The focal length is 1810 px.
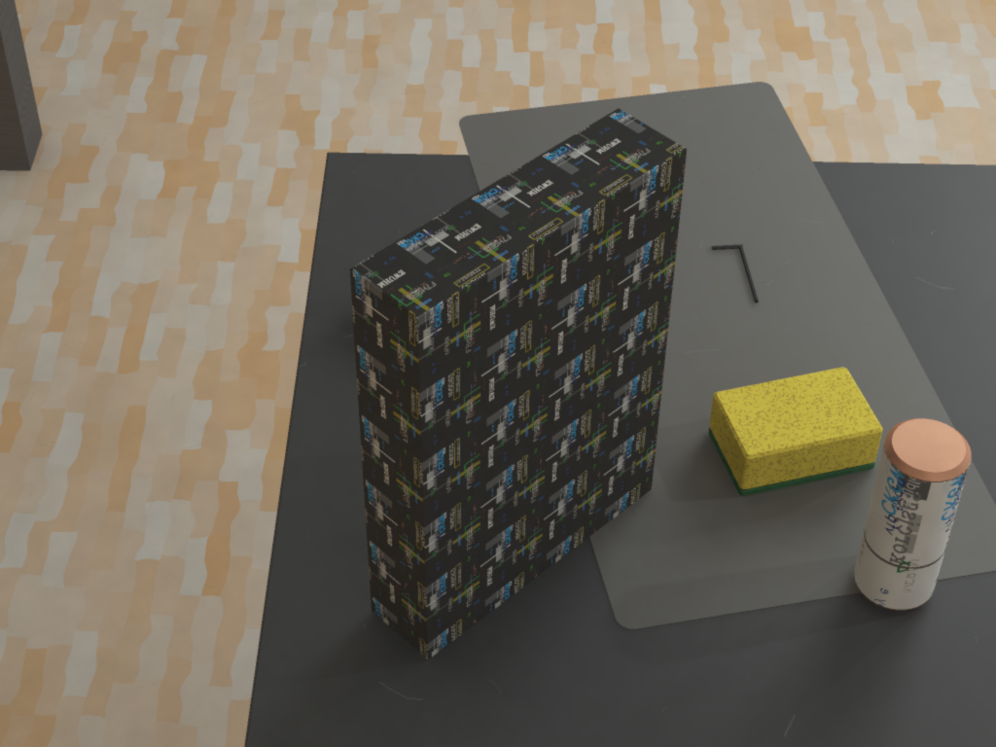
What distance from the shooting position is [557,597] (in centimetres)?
119.6

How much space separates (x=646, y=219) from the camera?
106.3 centimetres

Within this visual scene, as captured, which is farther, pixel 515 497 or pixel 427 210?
pixel 427 210

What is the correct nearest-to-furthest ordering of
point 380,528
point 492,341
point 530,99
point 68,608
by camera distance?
point 492,341 → point 380,528 → point 68,608 → point 530,99

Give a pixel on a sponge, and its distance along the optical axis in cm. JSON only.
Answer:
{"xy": [794, 431], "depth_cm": 124.9}

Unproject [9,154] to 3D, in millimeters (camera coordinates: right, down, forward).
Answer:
(-707, -317, 2618)

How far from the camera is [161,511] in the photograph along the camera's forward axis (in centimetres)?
218.0

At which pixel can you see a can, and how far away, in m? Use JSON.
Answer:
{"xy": [911, 513], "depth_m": 1.119}

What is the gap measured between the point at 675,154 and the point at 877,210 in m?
0.484

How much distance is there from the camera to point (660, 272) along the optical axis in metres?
1.110

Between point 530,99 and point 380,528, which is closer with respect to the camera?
point 380,528

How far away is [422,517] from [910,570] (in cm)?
32.5

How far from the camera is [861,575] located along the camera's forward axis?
1.189 meters

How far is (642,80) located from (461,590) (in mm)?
1799

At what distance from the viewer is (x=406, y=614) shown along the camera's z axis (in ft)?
3.763

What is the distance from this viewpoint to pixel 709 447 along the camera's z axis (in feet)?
4.242

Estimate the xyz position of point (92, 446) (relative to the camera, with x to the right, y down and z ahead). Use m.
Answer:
(-0.505, 0.091, 2.254)

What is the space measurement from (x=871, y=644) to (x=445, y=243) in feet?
1.338

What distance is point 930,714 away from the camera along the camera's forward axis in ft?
3.717
